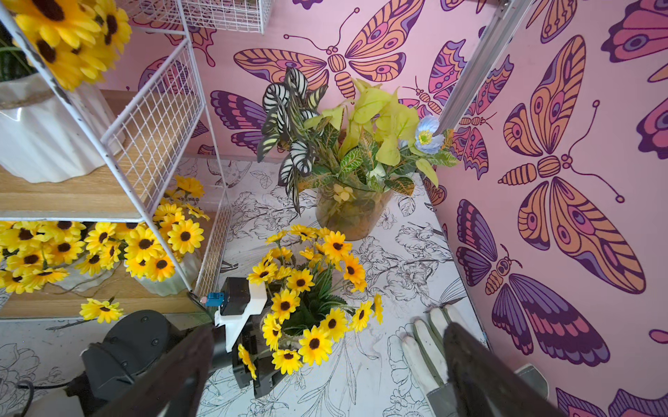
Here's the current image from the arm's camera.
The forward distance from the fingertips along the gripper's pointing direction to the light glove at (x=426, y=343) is 19.9 cm.
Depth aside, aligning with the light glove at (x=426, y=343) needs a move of 16.7 cm to the right and 28.9 cm down.
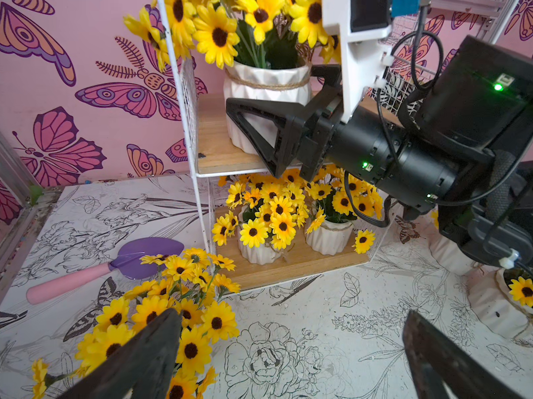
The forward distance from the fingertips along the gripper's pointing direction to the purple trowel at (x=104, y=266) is 21.9 cm.
